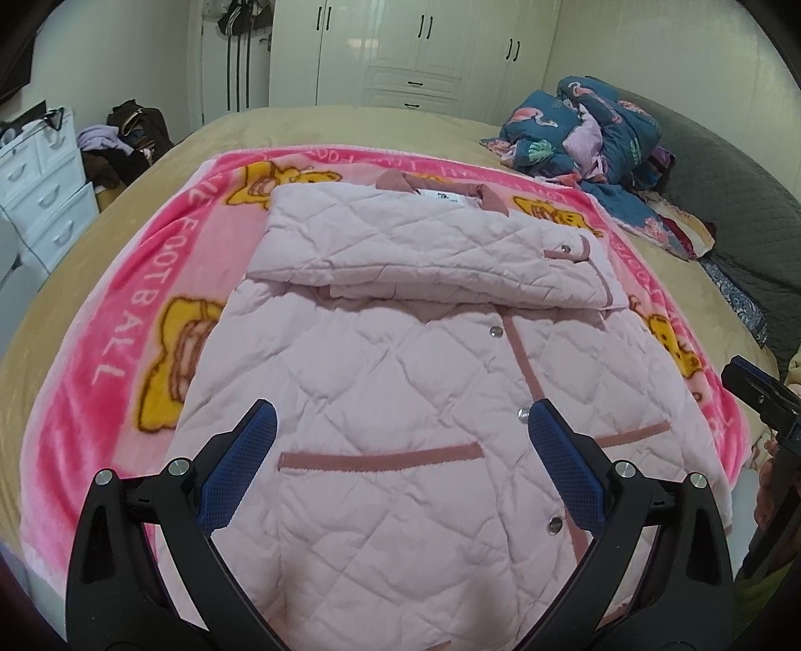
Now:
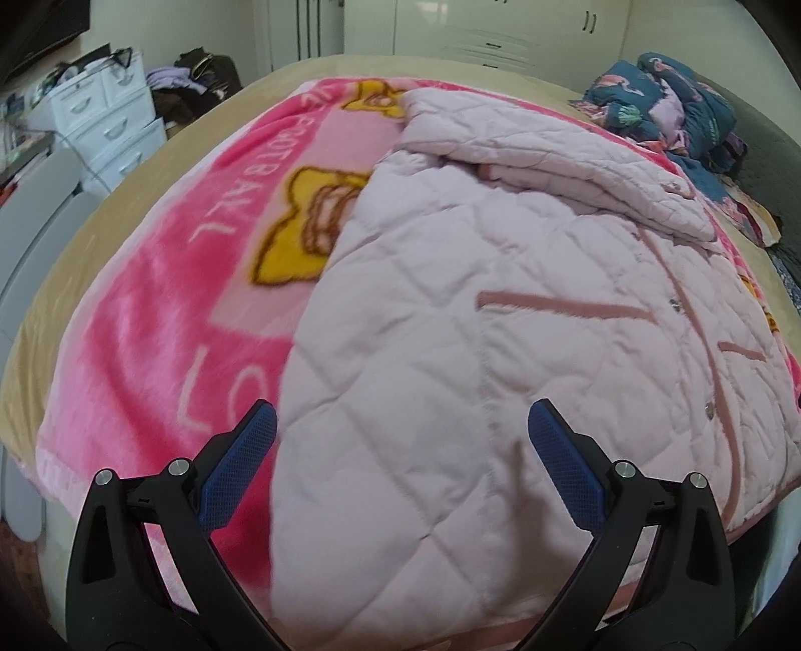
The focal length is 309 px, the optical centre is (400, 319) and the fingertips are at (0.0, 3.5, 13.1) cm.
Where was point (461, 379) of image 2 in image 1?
[257, 532]
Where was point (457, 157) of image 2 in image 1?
[297, 282]
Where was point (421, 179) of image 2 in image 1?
[258, 319]
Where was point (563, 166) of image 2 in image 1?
[403, 276]
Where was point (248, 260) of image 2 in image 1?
[133, 406]
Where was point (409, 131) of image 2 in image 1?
[254, 258]
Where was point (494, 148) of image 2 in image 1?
[329, 270]
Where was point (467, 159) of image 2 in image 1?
[307, 283]
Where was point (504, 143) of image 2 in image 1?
[339, 263]
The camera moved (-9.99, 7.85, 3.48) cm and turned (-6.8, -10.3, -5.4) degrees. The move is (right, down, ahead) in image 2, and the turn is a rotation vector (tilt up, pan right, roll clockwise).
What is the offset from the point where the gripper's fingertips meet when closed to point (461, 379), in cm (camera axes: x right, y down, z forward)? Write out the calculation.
Match in image 1: (257, 532)
Lens distortion: too large to triangulate
Estimated depth ≈ 13.8 cm
Right of the camera = (x - centre x) × depth / focal length = (461 - 400) × 13.8 / 309 = 2.7 cm
Down from the camera = (y - centre y) × depth / focal length = (379 - 319) × 13.8 / 309 = 2.7 cm
From the fingertips = (right, down, depth) - fingertips = (2.7, 2.7, 13.8) - (0.0, 3.5, 13.1) = (2.7, -0.8, 0.7) cm
If I closed now, would that point be between the fingertips? maybe
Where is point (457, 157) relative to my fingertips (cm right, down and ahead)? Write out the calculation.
Match in image 1: (297, 282)
Lens distortion: too large to triangulate
Estimated depth ≈ 26.7 cm
Right of the camera ≈ 5.5 cm
Down from the camera ≈ -15.6 cm
From the fingertips = (right, down, depth) - fingertips = (5.5, -15.6, 26.7) - (0.0, 3.5, 13.1) = (5.5, -19.1, 13.6) cm
If I closed now, would that point be between the fingertips? no
